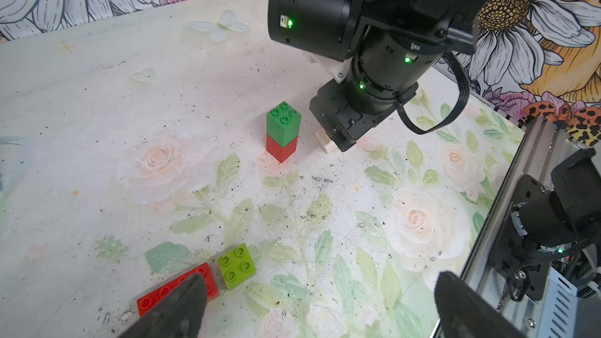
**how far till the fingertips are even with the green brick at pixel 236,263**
approximately 11.0 cm

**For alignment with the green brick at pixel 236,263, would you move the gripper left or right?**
left

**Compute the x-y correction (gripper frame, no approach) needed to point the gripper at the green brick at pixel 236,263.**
9.1 cm left, 11.9 cm down

